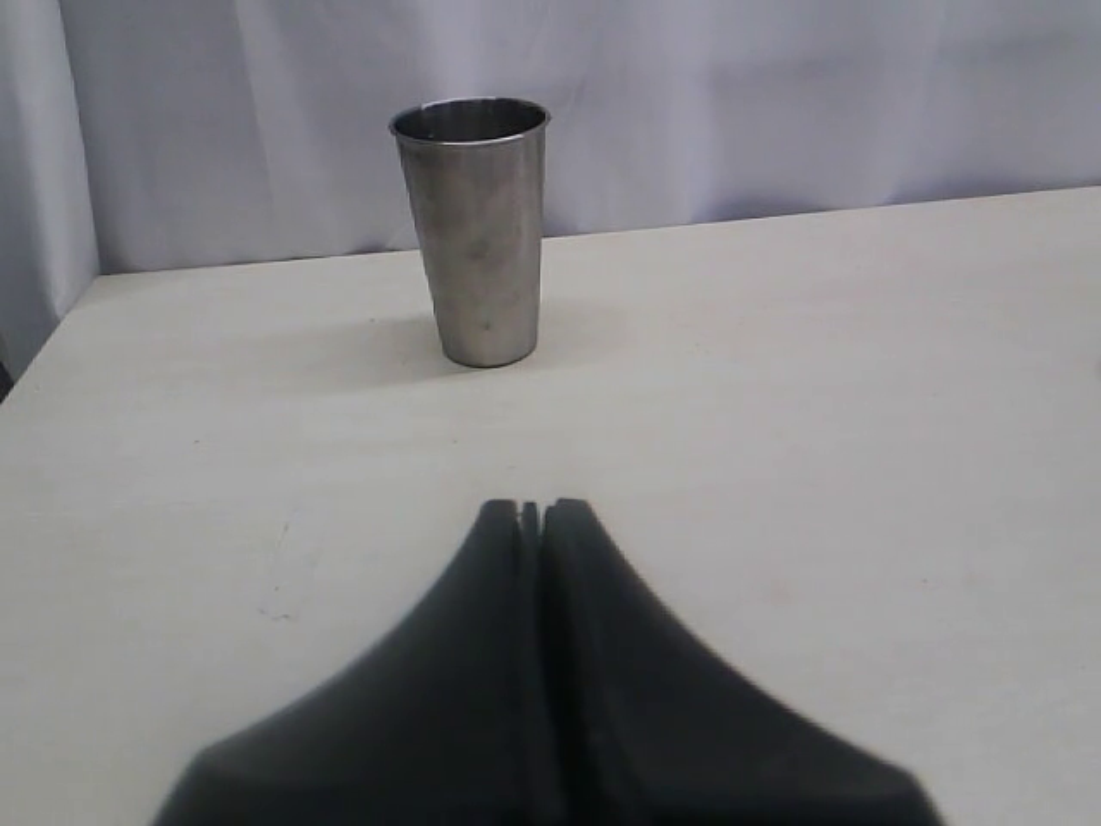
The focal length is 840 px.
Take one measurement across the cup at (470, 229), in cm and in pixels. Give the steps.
True size ≈ 16.0 cm
Opposite edges: (470, 98), (470, 365)
Size in pixels = 365 − 98 = 267 px
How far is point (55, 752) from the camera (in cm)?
30.9
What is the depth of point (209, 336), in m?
0.569
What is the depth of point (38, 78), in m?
0.546
